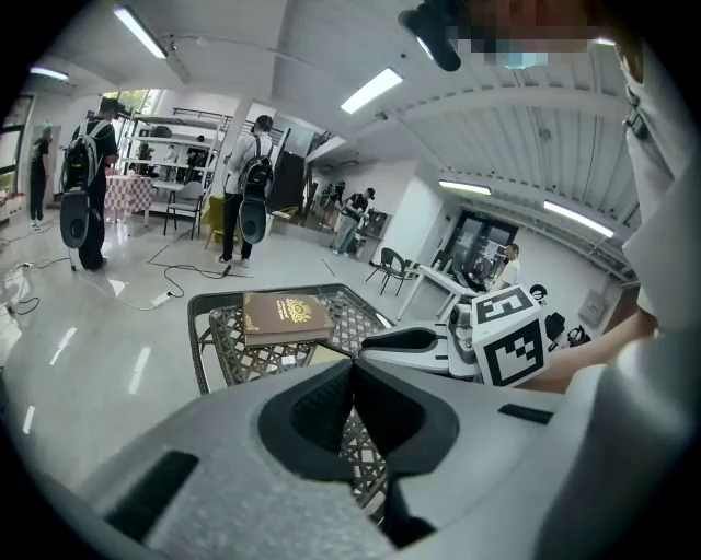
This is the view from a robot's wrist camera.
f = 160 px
### Tell me if point (344, 150) is nearer to the camera than 23 feet.
A: No
B: Yes
B

### Tell me if point (319, 213) is nearer to the camera than 28 feet.
A: No
B: Yes
B

### Tell me if point (329, 300) is nearer to the camera than 0.9 feet.
A: Yes
B: No
B

### Tell me if point (271, 387) is nearer to the camera than 0.1 feet.
A: Yes
B: No
B

### Tell me if point (500, 251) is nearer to the camera than 23 feet.
A: No
B: Yes
B

